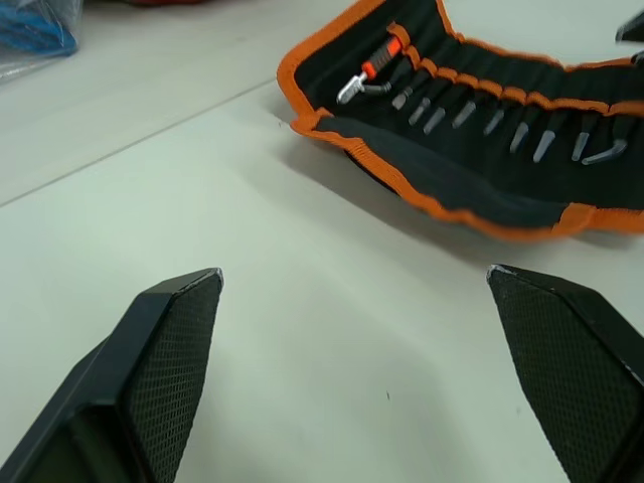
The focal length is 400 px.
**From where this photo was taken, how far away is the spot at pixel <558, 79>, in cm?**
Roughly 25.5 centimetres from the viewpoint.

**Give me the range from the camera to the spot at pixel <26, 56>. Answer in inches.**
I'd estimate 10.6 inches.

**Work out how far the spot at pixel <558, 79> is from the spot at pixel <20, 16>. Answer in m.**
Looks like 0.357 metres.

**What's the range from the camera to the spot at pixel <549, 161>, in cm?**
Estimated at 21.3 centimetres.

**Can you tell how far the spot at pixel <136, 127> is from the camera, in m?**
Its depth is about 0.239 metres.

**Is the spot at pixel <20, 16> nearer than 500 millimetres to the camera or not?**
yep

